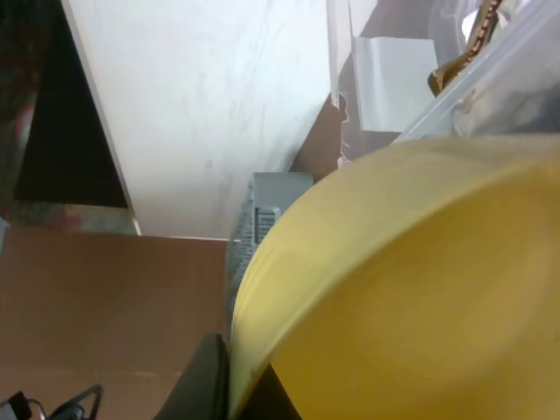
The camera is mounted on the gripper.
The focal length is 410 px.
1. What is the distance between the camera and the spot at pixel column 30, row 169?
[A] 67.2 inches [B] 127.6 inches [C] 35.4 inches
[C]
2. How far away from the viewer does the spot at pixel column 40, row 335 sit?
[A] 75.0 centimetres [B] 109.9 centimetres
[B]
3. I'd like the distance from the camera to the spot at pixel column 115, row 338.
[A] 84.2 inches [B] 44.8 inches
[B]
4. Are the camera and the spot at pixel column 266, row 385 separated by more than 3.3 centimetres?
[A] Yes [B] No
[A]
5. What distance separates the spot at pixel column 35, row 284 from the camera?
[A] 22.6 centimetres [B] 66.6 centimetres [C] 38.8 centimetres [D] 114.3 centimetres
[D]
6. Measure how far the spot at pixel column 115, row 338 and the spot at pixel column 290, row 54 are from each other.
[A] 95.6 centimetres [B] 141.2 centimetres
[A]
